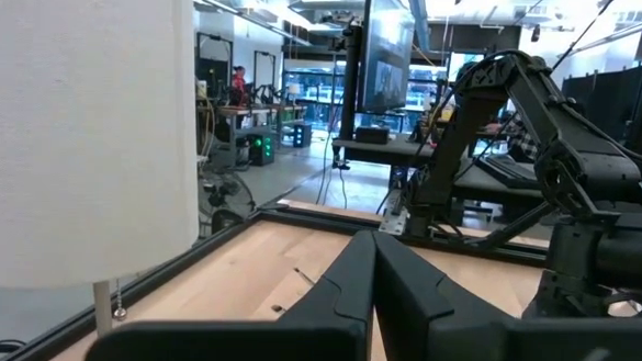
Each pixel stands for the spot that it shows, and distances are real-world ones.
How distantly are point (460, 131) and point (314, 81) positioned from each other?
15.997 feet

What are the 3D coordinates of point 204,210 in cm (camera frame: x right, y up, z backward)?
(-86.9, -22.3, -269.8)

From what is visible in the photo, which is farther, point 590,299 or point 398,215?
point 398,215

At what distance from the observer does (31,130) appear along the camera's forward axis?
201 mm

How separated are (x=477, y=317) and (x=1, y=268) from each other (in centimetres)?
27.2

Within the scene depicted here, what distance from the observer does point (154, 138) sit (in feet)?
0.781

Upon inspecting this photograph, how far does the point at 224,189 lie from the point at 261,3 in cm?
345.9

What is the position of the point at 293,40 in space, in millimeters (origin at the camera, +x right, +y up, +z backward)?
(-392, 2026, -5148)

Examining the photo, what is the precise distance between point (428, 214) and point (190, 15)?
0.620 metres

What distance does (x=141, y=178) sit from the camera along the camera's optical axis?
236 mm

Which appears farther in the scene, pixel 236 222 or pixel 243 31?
pixel 243 31

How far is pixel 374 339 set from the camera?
0.452 metres

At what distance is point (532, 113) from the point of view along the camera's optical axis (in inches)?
16.09

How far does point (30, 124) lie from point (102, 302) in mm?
169

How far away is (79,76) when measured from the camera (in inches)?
7.97

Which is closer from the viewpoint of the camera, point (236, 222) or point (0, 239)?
point (0, 239)

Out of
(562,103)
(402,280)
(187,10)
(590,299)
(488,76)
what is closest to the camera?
(402,280)

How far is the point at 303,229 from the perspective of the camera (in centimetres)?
80.8

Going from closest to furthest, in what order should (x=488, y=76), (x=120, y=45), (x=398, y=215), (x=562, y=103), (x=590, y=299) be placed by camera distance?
(x=120, y=45), (x=590, y=299), (x=562, y=103), (x=488, y=76), (x=398, y=215)

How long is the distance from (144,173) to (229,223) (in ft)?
1.851

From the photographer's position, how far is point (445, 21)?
4.785m

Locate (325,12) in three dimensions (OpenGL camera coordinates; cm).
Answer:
(6.7, 242.6, -513.2)

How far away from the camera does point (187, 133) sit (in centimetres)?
26.8
